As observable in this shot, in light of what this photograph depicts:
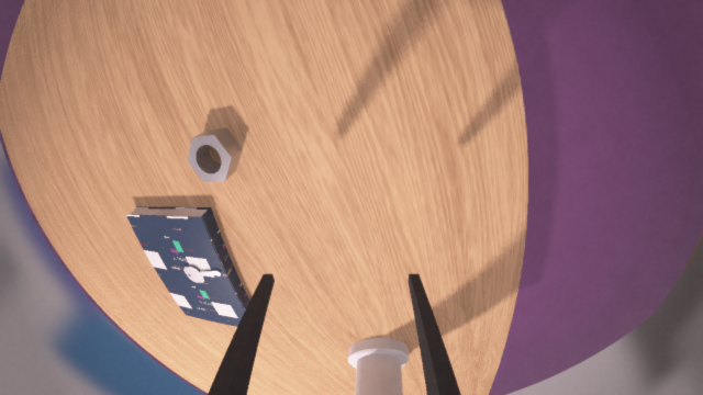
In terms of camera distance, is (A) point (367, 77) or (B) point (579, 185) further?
(B) point (579, 185)

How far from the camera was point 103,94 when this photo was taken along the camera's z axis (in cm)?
16.5

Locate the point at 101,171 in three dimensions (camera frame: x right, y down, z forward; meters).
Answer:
(-0.315, -0.032, 0.212)

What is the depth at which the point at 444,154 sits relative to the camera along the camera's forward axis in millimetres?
186

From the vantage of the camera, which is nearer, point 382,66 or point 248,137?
point 382,66

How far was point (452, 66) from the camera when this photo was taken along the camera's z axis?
0.15 meters

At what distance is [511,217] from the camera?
210 millimetres

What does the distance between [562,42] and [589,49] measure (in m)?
0.17

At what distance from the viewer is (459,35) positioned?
0.463 ft

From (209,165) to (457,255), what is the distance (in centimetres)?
24.3

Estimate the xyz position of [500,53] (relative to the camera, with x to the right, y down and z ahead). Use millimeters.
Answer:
(108, -105, 143)

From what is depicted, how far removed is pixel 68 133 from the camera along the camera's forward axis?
18.5cm

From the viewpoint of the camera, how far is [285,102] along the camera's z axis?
17.3 cm

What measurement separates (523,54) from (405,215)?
37.31 inches

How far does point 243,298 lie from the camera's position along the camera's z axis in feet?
0.90

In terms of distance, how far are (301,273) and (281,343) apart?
0.599 ft

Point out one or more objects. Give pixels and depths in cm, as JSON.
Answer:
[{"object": "key", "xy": [199, 273], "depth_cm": 24.4}, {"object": "nut", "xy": [205, 159], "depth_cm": 19.0}, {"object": "book", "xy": [197, 247], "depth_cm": 22.8}]

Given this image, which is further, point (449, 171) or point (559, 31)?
point (559, 31)
